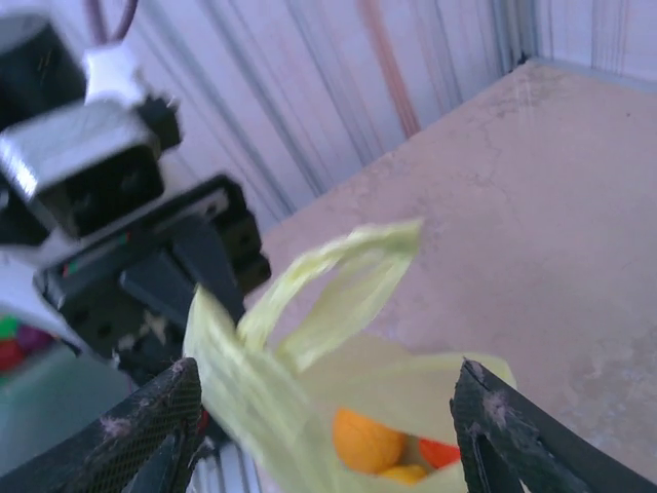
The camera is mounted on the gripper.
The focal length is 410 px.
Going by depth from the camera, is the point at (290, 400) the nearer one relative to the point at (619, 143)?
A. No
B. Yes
B.
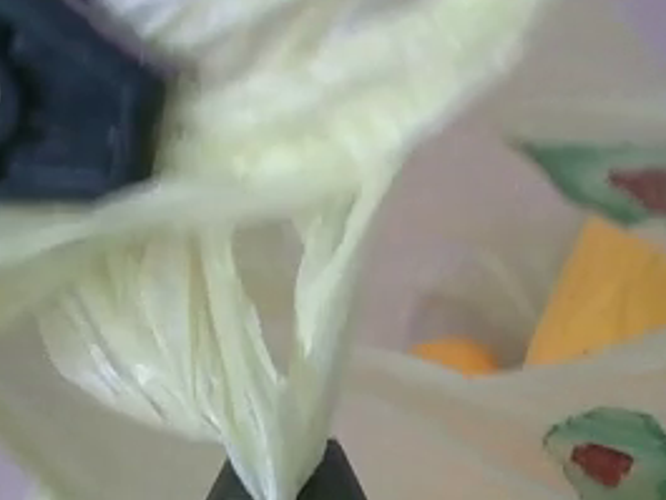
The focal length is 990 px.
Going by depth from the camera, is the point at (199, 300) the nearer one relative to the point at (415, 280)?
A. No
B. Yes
B.
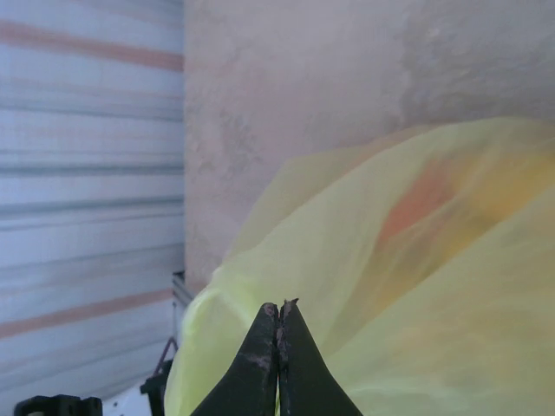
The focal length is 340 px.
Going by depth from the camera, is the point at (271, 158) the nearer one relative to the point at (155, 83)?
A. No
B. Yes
B.
